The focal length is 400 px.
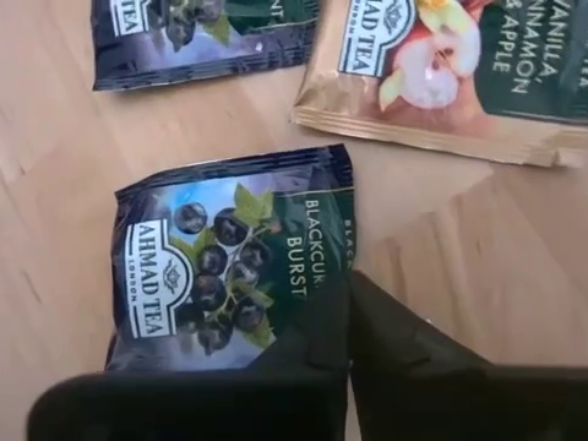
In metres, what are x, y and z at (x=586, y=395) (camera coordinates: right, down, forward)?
(0.026, 0.015, 0.034)

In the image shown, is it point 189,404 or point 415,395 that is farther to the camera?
point 415,395

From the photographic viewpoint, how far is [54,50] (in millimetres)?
166

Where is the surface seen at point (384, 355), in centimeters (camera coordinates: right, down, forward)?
(1.6, 2.4, 7.0)

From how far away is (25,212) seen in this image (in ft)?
0.543

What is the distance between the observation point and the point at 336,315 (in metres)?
0.077

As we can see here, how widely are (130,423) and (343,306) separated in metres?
0.052

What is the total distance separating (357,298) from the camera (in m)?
0.087

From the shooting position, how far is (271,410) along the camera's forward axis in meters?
0.035

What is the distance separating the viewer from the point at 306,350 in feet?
0.208

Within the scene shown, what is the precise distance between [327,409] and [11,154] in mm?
184

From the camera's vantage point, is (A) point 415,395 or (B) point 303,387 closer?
(B) point 303,387

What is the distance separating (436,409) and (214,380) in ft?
0.099

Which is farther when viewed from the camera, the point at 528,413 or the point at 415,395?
the point at 415,395

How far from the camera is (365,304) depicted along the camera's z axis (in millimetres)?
84

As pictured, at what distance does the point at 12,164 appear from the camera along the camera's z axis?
16.8 cm
